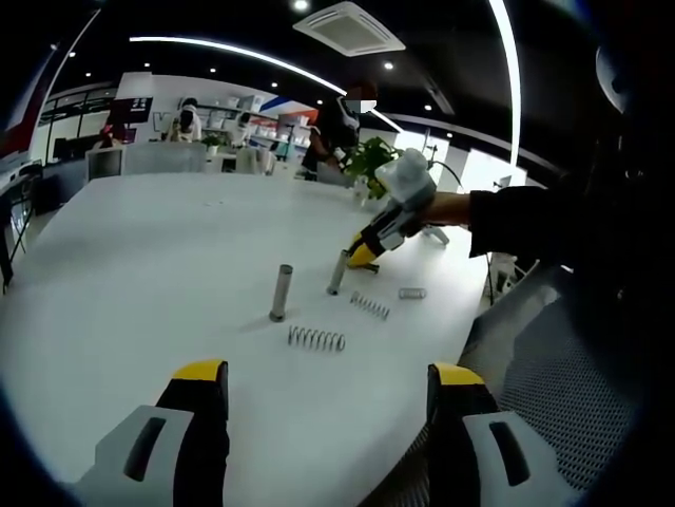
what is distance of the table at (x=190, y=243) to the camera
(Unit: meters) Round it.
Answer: approximately 0.29 m
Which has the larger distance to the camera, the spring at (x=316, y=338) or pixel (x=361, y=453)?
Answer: the spring at (x=316, y=338)
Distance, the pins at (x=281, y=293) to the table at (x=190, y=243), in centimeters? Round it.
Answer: approximately 21 cm
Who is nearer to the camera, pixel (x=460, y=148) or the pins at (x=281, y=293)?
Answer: the pins at (x=281, y=293)
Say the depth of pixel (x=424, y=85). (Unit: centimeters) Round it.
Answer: approximately 291 cm
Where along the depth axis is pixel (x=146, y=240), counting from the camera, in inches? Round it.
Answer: approximately 10 in
